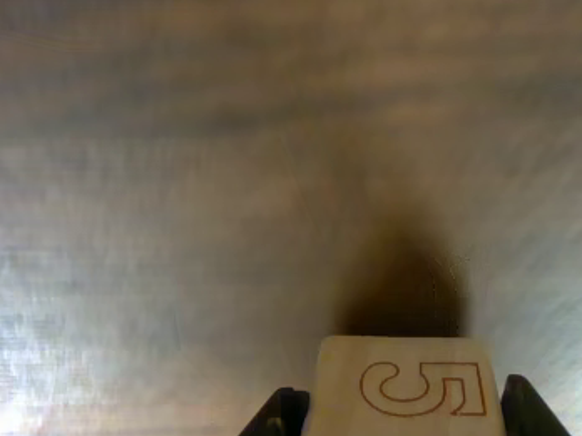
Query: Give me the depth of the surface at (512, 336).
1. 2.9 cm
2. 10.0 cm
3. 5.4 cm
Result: 2.
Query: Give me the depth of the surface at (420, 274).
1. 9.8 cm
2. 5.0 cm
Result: 1.
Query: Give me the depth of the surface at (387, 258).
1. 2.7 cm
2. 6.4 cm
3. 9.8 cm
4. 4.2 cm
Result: 3.
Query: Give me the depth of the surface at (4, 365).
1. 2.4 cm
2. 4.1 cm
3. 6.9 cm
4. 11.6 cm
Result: 4.
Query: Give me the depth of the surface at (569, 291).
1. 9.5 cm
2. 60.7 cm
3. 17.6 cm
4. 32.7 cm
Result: 1.
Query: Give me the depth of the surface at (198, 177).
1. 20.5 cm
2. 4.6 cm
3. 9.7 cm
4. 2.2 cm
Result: 3.
